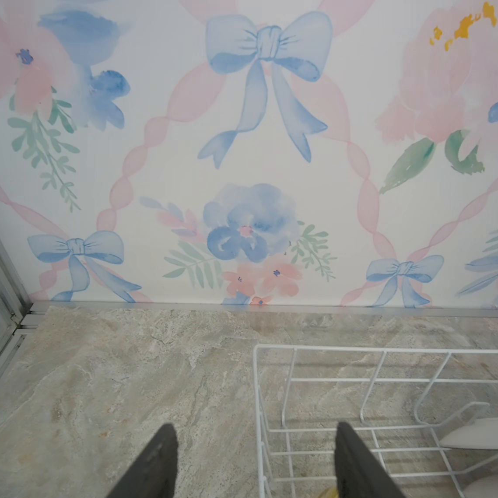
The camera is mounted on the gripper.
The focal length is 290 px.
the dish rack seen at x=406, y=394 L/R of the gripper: right
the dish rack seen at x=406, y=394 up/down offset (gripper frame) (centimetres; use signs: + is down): 26.8
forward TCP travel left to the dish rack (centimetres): 25.2
